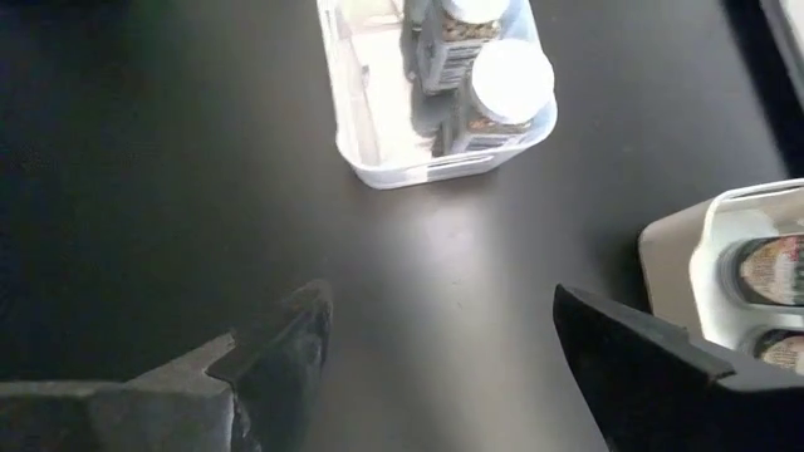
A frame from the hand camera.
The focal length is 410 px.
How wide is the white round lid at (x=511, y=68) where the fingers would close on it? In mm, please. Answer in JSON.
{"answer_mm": 46}
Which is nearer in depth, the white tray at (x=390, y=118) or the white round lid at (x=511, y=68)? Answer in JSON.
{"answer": "white round lid"}
